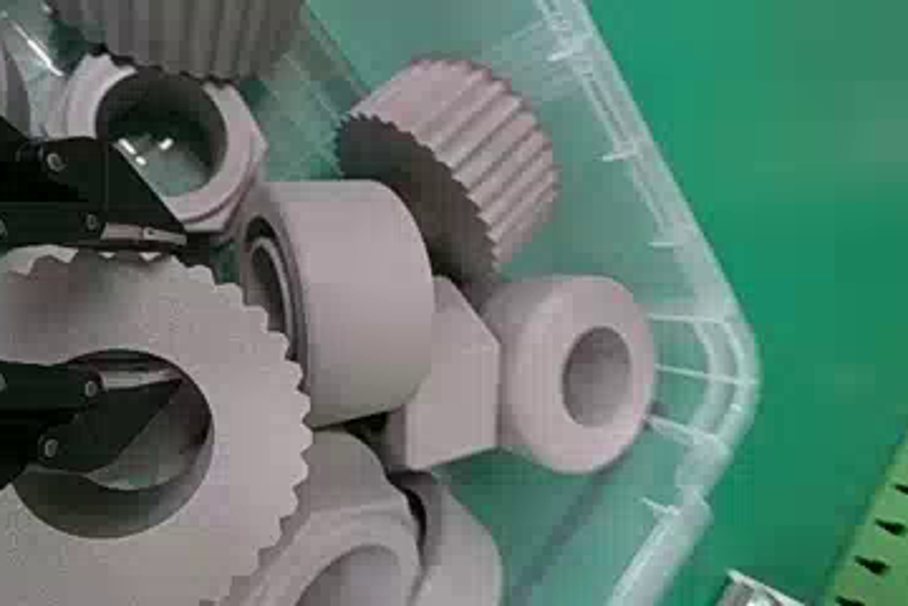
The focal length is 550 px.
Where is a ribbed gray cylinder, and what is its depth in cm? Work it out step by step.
Location: (498, 152)
Edge pixels: (383, 85), (531, 233)
Apparent size = √((531 - 383)² + (233 - 85)²) = 209 px
True size ≈ 9.1 cm
Distance from the camera = focal length · true size / apparent size = 550 · 9.1 / 209 = 23.9 cm
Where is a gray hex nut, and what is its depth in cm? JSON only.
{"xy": [243, 152], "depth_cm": 22.6}
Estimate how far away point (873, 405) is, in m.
0.594
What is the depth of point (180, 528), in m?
0.157
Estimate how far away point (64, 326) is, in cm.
14.4
